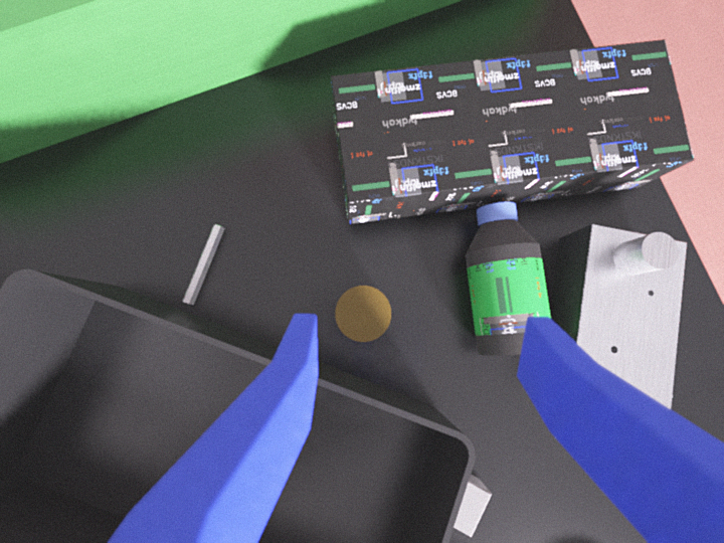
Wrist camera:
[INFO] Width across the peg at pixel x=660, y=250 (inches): 1in
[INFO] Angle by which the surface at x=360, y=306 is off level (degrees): 0 deg
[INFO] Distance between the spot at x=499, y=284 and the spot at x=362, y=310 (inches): 4in
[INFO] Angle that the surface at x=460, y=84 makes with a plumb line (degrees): 90 deg
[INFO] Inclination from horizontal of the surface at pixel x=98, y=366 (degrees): 0 deg
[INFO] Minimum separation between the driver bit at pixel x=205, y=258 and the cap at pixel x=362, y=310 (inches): 4in
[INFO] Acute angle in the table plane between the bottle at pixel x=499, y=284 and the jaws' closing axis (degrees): 84 deg
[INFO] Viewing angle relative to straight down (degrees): 8 deg
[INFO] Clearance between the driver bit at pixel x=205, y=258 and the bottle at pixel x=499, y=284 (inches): 8in
